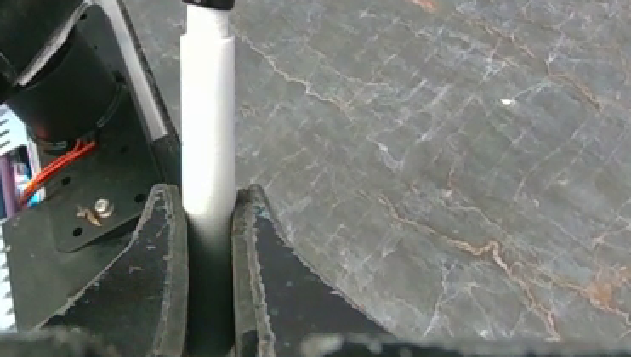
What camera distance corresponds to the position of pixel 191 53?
0.382 feet

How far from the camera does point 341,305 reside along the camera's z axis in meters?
0.089

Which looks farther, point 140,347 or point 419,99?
point 419,99

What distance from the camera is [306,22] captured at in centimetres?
44.7

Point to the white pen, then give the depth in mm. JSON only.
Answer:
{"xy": [208, 114], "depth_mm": 118}

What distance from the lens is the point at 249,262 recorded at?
102 millimetres

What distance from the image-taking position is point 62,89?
1.304 feet

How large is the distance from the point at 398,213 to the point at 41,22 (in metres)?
0.199

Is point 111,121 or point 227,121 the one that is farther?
point 111,121

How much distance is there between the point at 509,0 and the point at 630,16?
6.0 cm

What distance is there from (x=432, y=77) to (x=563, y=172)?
0.284 feet

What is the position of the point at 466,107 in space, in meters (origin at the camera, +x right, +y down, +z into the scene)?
(0.075, -0.036, 0.381)

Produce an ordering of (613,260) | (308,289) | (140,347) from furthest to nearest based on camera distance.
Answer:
(613,260), (308,289), (140,347)

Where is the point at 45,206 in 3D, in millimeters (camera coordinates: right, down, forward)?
(-160, 17, 421)

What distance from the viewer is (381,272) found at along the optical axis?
34.5 centimetres

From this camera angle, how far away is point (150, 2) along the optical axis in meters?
0.507

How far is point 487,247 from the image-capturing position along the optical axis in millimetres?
338

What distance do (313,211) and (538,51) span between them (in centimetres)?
14.0
